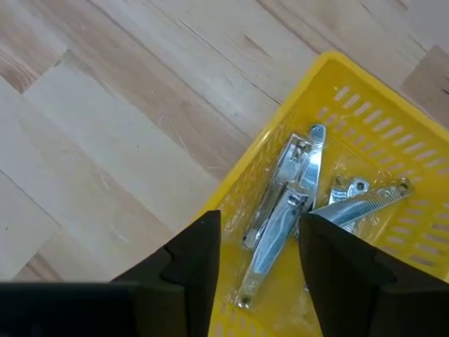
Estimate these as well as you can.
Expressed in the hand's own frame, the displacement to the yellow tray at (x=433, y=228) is 10.2 cm to the right, 3.4 cm down and 4.9 cm forward.
